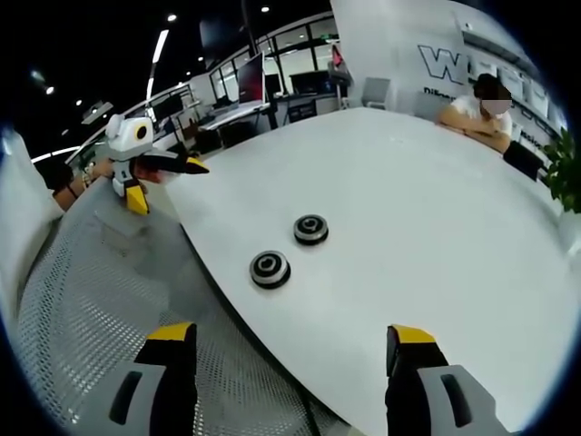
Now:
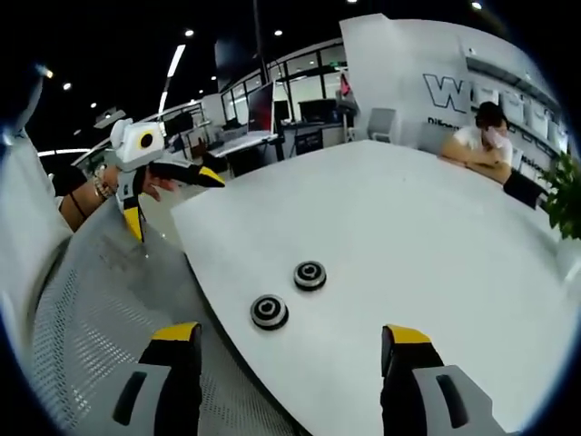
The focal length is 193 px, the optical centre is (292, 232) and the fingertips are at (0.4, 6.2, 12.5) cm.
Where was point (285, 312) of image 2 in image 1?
[287, 267]
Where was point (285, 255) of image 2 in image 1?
[282, 215]
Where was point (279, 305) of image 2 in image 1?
[279, 261]
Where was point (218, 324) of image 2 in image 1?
[217, 289]
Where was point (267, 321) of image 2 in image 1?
[267, 278]
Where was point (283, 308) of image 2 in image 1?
[284, 263]
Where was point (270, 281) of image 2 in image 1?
[269, 238]
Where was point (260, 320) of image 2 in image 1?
[261, 277]
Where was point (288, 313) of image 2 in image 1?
[290, 268]
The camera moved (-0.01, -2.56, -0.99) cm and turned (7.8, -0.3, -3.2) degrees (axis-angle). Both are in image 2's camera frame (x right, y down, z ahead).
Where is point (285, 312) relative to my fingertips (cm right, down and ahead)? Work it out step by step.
Same point in image 1: (287, 267)
Lens distortion: too large to triangulate
Depth ~ 20.7 cm
Right of the camera ~ -0.8 cm
Down from the camera ~ 9.1 cm
Offset = (right, down, depth) - fingertips = (-0.8, 9.1, 20.7) - (0.4, 6.2, 12.5) = (-1.2, 2.9, 8.2) cm
Between the fingers? no
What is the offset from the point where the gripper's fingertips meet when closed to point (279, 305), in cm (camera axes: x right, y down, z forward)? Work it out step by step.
Same point in image 1: (279, 261)
Lens distortion: too large to triangulate
Depth ~ 21.0 cm
Right of the camera ~ -1.6 cm
Down from the camera ~ 8.5 cm
Offset = (right, down, depth) - fingertips = (-1.6, 8.5, 21.0) - (0.4, 6.2, 12.5) = (-2.0, 2.3, 8.5) cm
Between the fingers? no
